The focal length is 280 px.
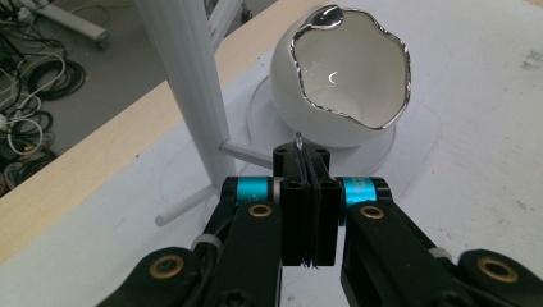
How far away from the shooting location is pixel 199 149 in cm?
14.9

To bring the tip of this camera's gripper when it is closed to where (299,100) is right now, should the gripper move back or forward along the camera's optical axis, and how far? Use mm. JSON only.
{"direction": "forward", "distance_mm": 112}

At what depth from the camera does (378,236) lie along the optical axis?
6.3cm

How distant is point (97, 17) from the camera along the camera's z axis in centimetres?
143.2

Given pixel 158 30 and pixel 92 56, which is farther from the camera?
pixel 92 56

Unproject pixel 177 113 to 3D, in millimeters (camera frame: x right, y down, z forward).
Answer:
(-117, -50, 344)

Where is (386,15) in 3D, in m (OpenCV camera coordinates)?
(0.178, -0.215, 0.430)

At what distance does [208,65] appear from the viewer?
4.00 inches

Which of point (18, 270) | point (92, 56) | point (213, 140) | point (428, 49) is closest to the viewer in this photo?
point (213, 140)

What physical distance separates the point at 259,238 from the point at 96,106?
1.327m

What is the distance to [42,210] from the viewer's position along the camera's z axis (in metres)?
0.281

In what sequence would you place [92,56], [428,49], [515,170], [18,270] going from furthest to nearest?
[92,56]
[428,49]
[515,170]
[18,270]

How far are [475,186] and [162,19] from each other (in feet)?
1.092

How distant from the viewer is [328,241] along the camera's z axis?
0.272ft

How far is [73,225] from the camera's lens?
10.00 inches

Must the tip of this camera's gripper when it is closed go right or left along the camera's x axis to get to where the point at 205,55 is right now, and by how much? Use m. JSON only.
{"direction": "left", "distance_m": 0.033}

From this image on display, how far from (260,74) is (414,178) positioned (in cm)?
21.7

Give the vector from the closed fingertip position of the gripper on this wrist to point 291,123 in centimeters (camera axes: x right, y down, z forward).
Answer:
(0.8, -3.5, 14.1)

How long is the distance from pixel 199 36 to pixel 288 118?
16.6cm

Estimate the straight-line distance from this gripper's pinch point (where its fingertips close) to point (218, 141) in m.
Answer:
0.048

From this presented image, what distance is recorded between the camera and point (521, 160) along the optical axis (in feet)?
1.015

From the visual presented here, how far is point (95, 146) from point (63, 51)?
1.332 meters

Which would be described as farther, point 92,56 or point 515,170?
point 92,56

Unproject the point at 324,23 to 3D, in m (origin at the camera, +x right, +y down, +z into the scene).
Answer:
(0.044, -0.107, 0.228)

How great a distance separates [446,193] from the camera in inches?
11.22

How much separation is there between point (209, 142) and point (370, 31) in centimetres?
21.7

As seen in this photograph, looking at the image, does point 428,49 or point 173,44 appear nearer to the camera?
point 173,44
